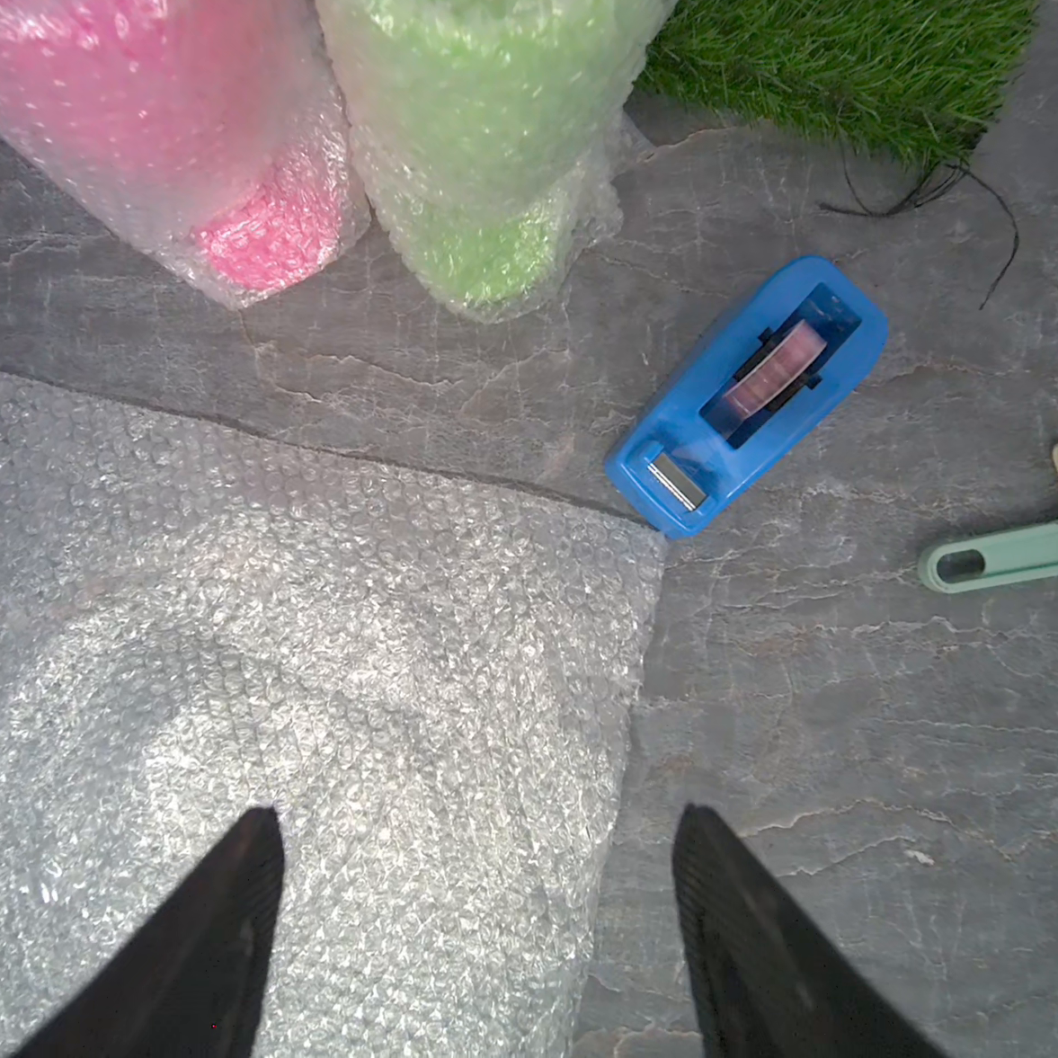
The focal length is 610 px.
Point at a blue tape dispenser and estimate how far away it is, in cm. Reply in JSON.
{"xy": [788, 348], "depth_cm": 23.9}
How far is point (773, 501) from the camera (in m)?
0.291
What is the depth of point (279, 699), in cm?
29.5
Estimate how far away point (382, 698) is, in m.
0.293
